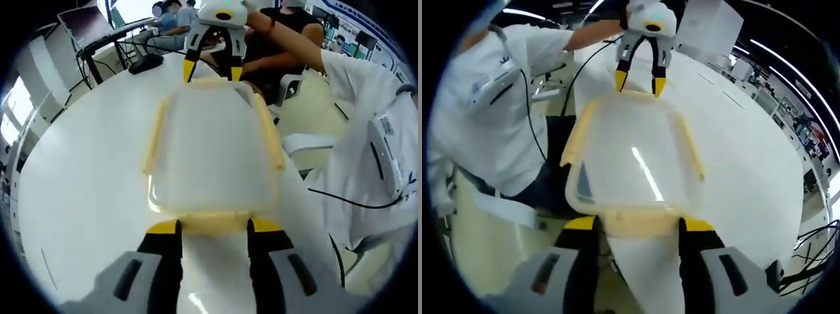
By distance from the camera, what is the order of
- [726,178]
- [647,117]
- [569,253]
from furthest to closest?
1. [647,117]
2. [726,178]
3. [569,253]

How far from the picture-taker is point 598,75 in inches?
11.62

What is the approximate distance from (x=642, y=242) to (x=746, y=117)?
509mm

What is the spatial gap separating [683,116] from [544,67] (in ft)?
6.441

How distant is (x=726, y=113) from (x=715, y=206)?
30.1 centimetres

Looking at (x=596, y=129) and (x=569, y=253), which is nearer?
(x=569, y=253)

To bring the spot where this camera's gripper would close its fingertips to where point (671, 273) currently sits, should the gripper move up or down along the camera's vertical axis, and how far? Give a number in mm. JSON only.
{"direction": "down", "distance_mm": 48}

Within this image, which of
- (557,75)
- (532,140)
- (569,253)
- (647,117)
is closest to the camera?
(569,253)

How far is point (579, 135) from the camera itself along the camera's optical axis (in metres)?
0.158

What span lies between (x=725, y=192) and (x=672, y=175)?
8.1cm

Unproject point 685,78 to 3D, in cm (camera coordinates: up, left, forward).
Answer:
(29.6, -17.8, 42.7)

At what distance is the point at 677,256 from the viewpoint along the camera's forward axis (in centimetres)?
10.0

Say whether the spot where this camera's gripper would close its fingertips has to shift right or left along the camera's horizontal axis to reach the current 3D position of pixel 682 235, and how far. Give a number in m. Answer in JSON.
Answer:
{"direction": "right", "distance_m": 0.019}

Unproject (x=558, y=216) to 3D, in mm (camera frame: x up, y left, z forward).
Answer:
(-181, 251, 355)

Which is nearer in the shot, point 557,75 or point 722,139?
point 722,139

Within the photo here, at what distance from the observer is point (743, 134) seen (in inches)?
10.67

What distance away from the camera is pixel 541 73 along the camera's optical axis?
1.213m

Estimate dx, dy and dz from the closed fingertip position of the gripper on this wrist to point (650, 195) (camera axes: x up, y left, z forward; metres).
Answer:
(0.019, -0.001, 0.008)

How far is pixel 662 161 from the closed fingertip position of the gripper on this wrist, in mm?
66

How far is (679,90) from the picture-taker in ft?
1.070

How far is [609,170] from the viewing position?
5.68 inches

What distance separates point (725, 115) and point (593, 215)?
374mm

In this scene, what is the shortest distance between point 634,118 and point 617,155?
0.250ft

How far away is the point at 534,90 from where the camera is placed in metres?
1.445

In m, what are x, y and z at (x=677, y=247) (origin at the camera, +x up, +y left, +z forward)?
(-0.083, -0.036, 0.106)

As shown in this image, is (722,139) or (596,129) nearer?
(596,129)

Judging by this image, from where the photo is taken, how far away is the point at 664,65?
20.5 centimetres
